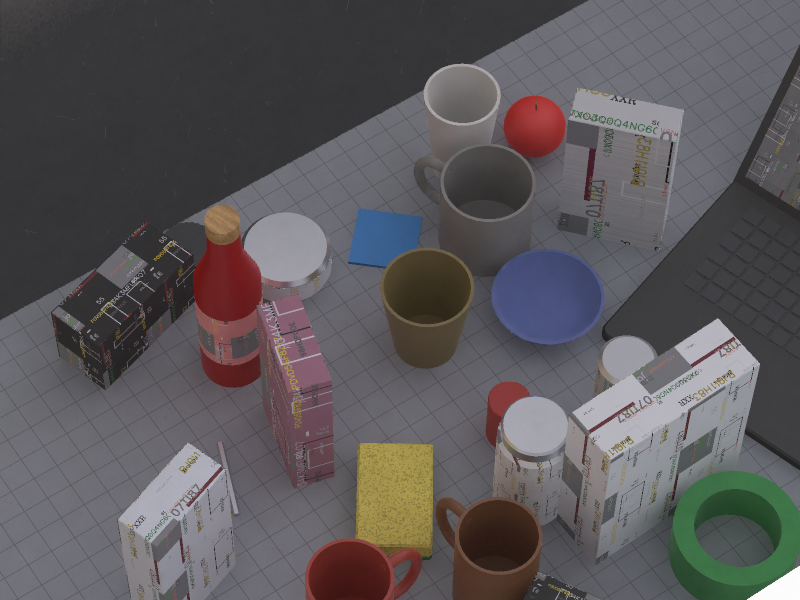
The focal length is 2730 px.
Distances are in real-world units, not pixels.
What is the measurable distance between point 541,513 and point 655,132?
0.354m

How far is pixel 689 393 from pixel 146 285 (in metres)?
0.513

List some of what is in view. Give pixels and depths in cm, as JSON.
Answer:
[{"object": "mug", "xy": [482, 205], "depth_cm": 260.1}]

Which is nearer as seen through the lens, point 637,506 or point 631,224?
point 637,506

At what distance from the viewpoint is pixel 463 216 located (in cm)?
248.9

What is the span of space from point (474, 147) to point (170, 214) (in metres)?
0.600

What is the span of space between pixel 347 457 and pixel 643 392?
0.316m

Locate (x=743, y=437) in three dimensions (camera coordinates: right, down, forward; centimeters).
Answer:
(31.1, 12.4, 247.3)

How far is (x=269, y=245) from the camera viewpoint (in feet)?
8.328

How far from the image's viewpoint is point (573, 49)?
270.7 cm

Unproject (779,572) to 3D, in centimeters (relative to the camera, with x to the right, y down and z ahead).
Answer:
(32.6, 23.4, 234.7)

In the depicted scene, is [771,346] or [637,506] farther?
[771,346]

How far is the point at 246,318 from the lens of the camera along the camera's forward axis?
240.5 centimetres

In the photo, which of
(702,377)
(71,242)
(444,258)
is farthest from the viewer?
(71,242)

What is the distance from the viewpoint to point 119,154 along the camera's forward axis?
2.885 metres

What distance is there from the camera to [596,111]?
2.446 m

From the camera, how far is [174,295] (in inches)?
98.44

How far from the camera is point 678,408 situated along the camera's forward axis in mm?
2268
